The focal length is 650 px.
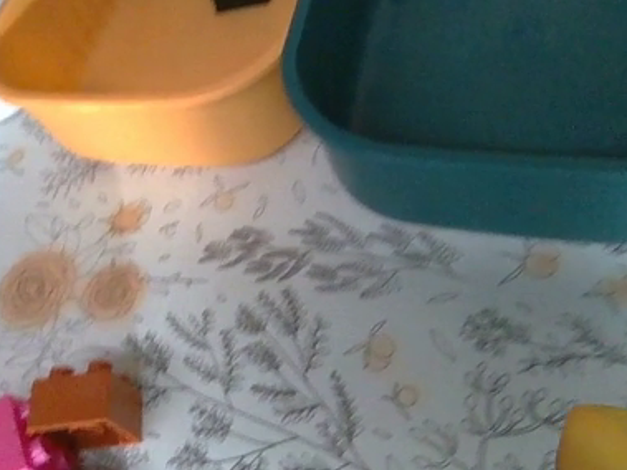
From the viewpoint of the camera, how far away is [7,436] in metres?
0.222

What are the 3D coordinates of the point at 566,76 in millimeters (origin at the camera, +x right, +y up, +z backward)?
(109, 69, -289)

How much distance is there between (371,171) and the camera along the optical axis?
223 mm

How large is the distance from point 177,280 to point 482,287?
4.91 inches

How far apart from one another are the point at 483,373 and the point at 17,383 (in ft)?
0.621

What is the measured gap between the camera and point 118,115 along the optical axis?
0.258 m

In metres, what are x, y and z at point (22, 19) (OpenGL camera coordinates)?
(-0.148, 0.110, -0.307)

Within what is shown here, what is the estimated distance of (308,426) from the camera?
23.8 cm

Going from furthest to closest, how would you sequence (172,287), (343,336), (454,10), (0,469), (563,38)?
(454,10), (563,38), (172,287), (343,336), (0,469)

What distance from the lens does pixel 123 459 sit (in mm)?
244

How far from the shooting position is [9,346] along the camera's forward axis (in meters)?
0.278

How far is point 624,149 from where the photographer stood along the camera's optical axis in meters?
0.267

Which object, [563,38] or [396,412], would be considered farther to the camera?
[563,38]

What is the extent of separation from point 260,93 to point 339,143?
58mm

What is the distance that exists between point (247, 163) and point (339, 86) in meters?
0.055

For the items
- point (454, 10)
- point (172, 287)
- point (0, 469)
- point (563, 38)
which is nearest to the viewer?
point (0, 469)

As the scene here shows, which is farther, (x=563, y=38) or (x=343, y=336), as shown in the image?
(x=563, y=38)

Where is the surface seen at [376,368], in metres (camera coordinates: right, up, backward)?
(0.022, -0.049, -0.244)

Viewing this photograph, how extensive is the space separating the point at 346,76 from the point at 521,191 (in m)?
0.113

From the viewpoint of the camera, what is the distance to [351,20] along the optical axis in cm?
29.9

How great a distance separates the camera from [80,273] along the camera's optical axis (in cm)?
29.1

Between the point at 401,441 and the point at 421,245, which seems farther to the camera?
the point at 421,245

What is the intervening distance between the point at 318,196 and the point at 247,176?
37 mm
